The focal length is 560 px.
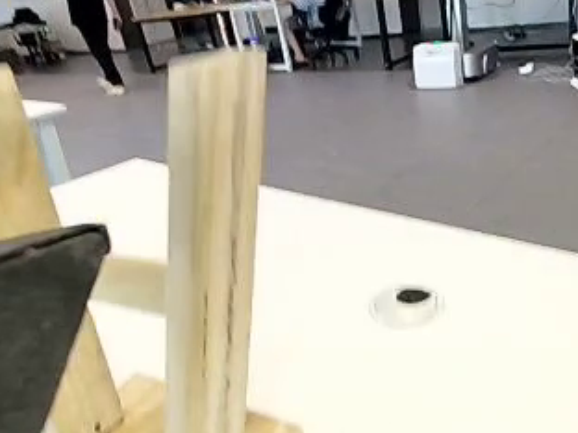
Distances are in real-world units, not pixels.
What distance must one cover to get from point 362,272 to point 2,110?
0.30 meters

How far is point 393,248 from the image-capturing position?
1.649ft

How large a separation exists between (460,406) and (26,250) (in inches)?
11.60

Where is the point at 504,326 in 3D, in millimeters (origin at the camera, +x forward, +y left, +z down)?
(375, -148, 77)

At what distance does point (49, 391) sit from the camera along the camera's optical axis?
91mm

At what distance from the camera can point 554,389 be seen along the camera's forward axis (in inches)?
12.44

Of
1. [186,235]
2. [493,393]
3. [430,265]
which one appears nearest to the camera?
[186,235]

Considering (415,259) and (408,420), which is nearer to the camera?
(408,420)

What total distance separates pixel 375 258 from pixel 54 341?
421 millimetres

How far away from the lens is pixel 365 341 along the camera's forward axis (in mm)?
401

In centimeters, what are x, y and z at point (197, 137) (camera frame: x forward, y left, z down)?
(21.7, 3.4, -3.0)

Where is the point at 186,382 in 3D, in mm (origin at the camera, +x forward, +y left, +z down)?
(258, 42, 71)

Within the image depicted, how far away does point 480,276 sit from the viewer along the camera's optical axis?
43.2 cm

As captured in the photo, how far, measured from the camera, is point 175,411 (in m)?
0.27

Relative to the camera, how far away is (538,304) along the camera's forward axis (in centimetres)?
38.4

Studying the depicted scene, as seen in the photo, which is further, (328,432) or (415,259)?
(415,259)

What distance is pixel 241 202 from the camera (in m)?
0.24

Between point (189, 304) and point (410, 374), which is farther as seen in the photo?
point (410, 374)

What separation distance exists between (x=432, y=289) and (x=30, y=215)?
28.3 cm

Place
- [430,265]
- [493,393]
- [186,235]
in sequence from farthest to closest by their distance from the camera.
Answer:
1. [430,265]
2. [493,393]
3. [186,235]

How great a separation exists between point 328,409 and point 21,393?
11.44 inches

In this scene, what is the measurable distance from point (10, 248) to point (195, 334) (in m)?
0.17

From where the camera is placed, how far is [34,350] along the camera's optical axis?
8.7 cm
